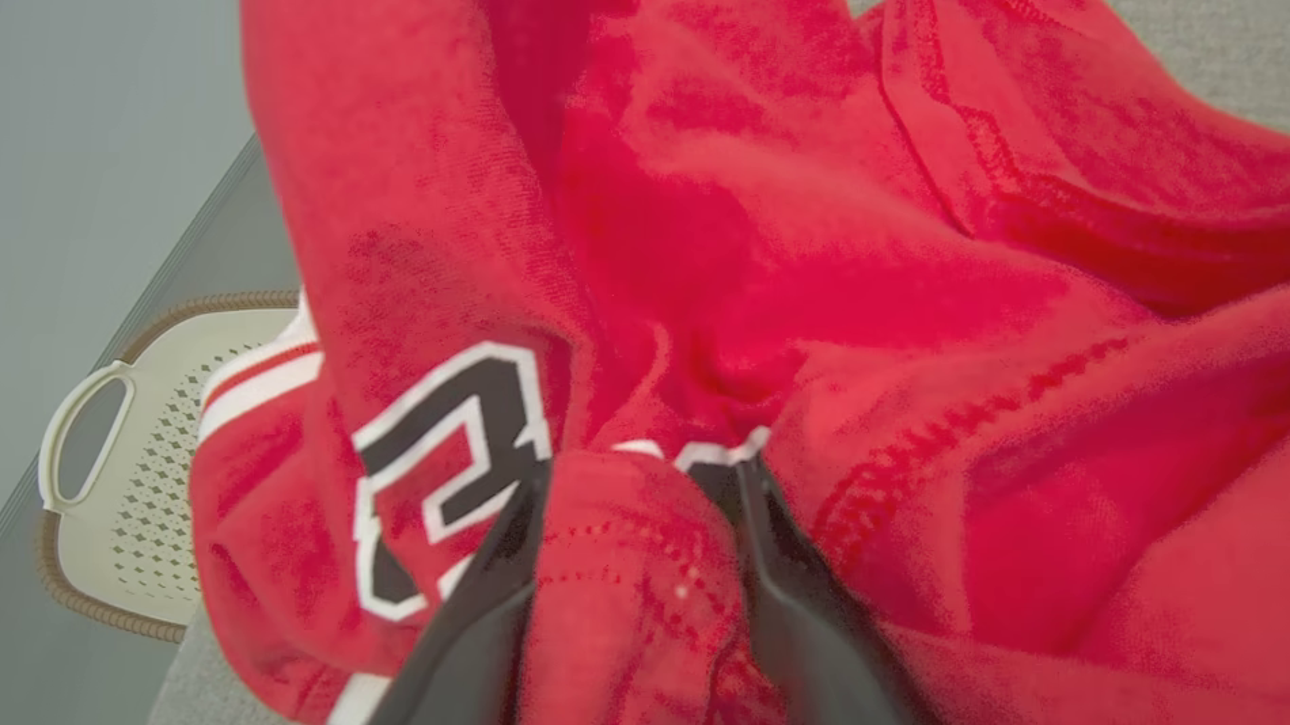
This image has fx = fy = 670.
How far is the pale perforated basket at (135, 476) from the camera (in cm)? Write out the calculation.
Actual size ~ 23.6 cm
Endpoints: (90, 617), (193, 300)
Apparent size = sqrt((193 - 90)**2 + (617 - 300)**2) = 333 px
Depth = focal length * actual size / apparent size = 670 * 23.6 / 333 = 47.5 cm
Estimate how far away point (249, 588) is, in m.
0.154
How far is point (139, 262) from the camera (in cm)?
59.9
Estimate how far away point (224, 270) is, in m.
0.685
